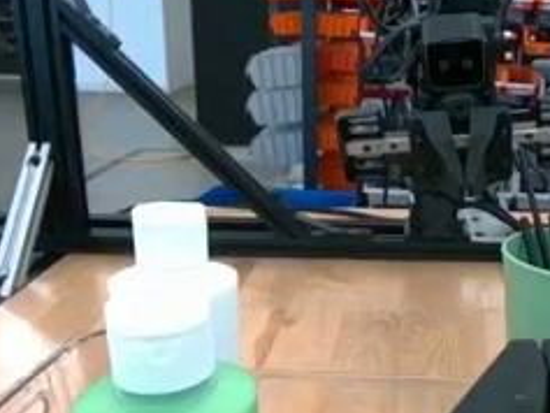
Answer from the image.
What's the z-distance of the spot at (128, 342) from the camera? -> 21.3 centimetres
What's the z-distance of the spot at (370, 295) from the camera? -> 64.1 centimetres
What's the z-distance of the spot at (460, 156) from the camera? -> 51.6 centimetres
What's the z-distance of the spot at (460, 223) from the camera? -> 72.1 centimetres
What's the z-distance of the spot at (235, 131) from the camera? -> 377.9 centimetres
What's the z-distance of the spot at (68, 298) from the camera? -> 67.2 centimetres
